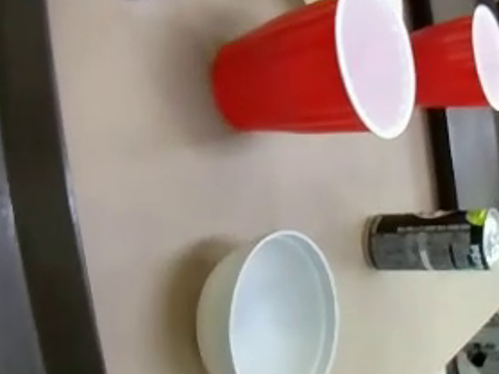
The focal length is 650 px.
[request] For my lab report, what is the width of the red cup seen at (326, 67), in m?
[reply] 0.077 meters
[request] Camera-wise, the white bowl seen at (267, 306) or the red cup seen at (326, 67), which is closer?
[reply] the red cup
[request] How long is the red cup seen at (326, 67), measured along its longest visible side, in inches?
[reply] 5.0 inches
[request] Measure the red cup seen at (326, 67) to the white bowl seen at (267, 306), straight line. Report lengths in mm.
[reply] 177 millimeters
